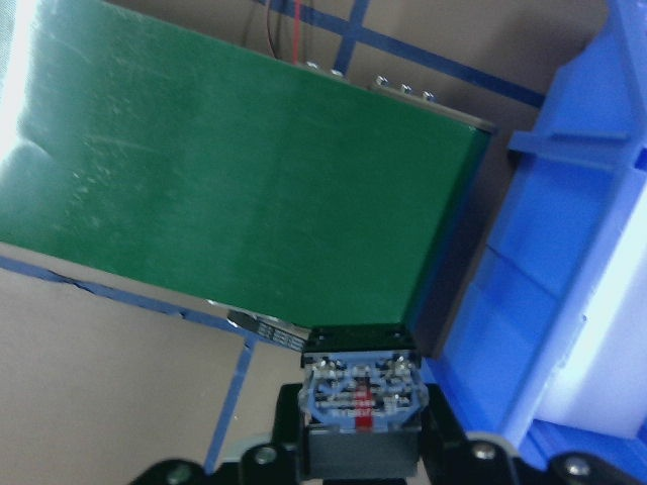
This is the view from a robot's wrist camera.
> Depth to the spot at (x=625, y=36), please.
24.6cm.
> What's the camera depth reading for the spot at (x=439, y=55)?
32.9cm.
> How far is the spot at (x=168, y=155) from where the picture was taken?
27.1cm.
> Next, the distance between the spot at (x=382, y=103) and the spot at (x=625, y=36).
13.1cm.
